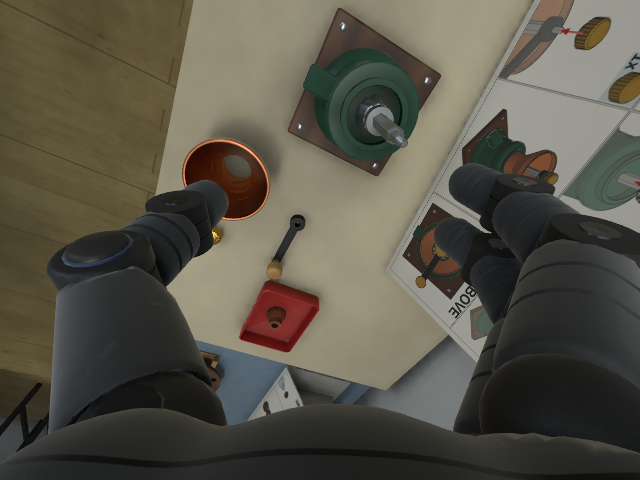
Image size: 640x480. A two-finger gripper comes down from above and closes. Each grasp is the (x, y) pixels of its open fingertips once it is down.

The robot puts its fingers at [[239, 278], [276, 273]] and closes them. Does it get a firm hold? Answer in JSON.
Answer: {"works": false, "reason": "slips"}

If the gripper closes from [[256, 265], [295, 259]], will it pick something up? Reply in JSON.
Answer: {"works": true}

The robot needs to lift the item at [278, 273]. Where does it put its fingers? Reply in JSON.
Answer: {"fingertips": [[262, 260], [289, 264]]}

